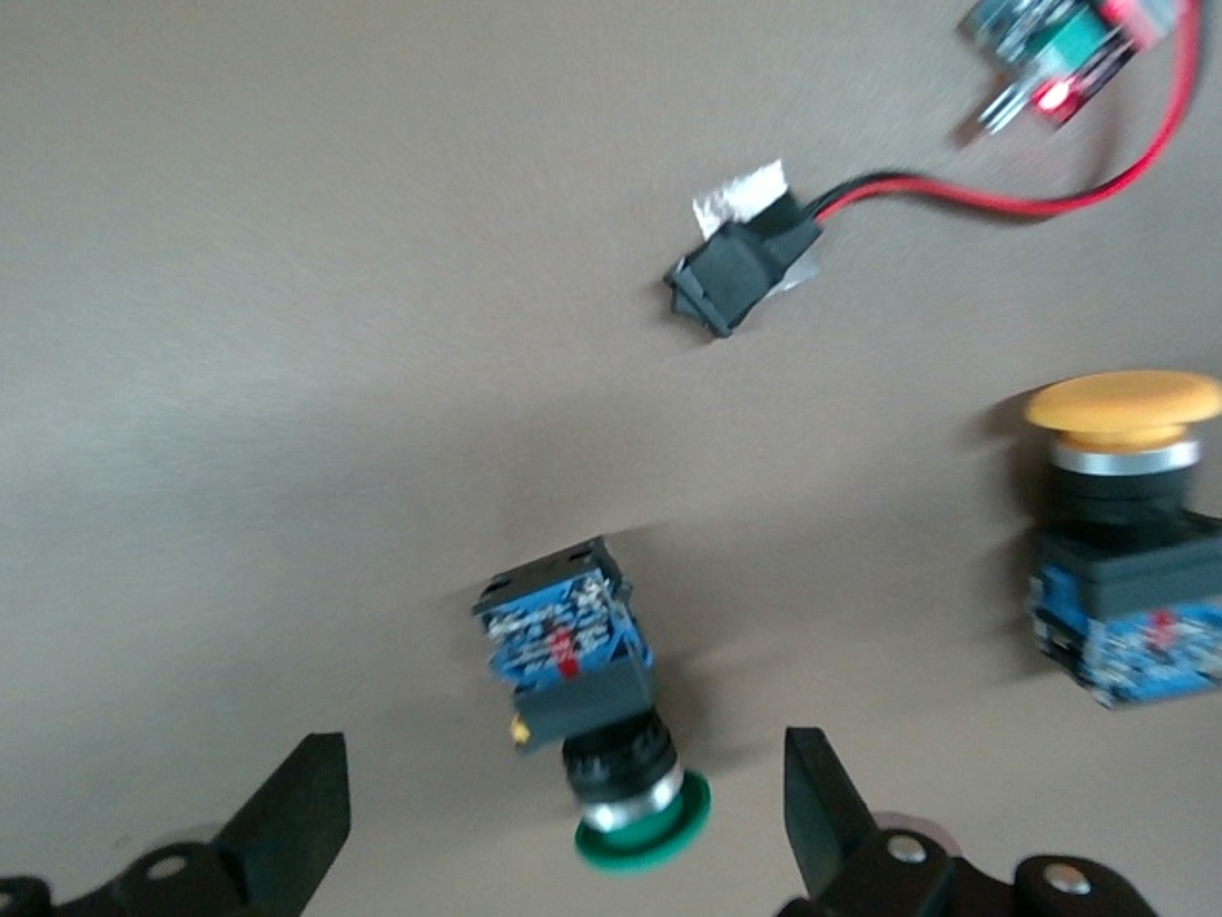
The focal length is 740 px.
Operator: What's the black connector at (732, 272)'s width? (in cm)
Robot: 1.9 cm
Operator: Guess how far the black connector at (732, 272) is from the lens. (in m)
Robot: 0.176 m
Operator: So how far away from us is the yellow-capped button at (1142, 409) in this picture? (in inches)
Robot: 6.7 in
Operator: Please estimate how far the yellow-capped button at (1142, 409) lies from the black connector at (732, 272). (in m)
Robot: 0.100 m
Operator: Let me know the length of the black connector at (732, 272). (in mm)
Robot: 38 mm
